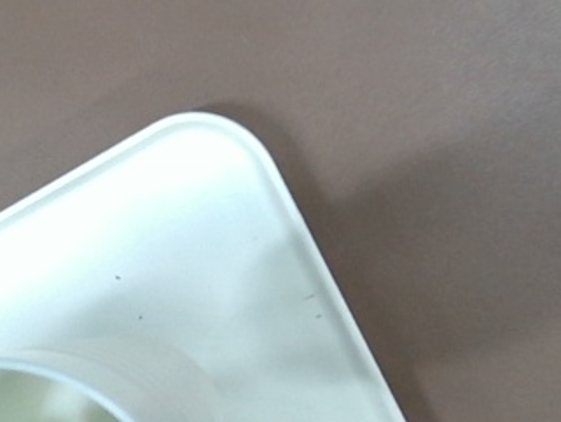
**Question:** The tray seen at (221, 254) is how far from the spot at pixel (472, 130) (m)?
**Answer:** 0.105

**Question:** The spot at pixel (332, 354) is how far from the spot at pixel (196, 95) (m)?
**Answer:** 0.113

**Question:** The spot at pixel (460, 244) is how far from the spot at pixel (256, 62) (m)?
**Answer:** 0.102

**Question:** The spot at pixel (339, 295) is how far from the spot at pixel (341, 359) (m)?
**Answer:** 0.027

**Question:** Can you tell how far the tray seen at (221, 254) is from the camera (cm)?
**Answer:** 26.5

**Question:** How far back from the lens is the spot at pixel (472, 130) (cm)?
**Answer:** 24.7

